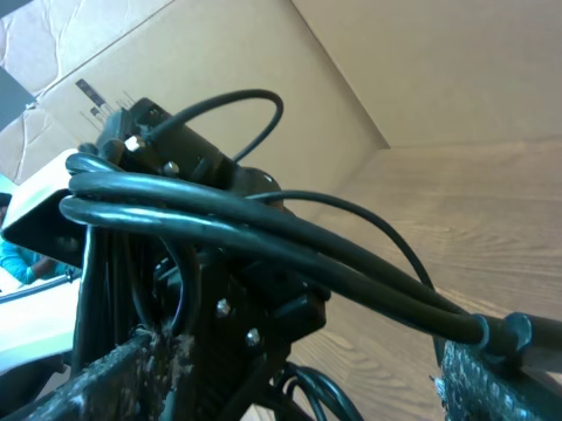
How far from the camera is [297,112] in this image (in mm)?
1065

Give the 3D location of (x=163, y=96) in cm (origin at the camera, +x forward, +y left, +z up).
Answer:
(92.3, 27.7, 27.1)

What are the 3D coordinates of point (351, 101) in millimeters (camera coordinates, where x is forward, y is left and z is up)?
(1119, -213, 327)

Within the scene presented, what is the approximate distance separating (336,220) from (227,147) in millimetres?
345

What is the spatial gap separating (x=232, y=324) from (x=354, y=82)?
3.185 ft

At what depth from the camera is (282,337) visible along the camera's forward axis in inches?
7.32

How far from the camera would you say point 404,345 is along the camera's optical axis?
57.5 centimetres

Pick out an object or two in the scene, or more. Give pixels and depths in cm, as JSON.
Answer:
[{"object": "cardboard wall", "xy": [470, 70], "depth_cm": 71.6}, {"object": "plug", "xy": [527, 335], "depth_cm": 7.0}]

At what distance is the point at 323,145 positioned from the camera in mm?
1102

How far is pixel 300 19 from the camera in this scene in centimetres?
103.6

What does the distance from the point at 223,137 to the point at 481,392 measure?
965 millimetres

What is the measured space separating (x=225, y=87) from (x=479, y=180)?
0.646m

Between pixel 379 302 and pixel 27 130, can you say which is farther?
pixel 27 130

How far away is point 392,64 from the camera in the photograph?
2.849 feet

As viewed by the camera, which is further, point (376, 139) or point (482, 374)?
point (376, 139)

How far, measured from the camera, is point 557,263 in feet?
1.623

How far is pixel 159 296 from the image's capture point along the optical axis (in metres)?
0.162
